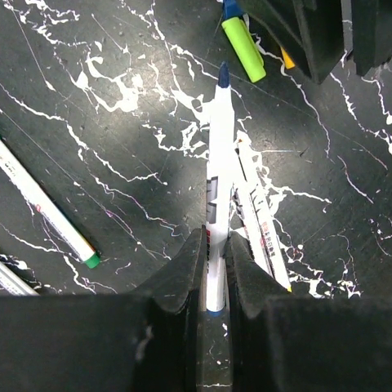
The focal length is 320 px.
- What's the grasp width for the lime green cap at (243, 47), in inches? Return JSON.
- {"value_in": 0.5}
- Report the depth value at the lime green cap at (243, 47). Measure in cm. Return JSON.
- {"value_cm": 20.6}
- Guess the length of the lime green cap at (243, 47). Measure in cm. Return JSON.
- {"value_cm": 4.1}
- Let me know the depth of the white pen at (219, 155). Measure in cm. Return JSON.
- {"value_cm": 11.1}
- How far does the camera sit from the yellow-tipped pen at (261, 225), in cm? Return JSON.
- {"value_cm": 24.0}
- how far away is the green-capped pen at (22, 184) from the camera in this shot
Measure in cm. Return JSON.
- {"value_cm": 19.8}
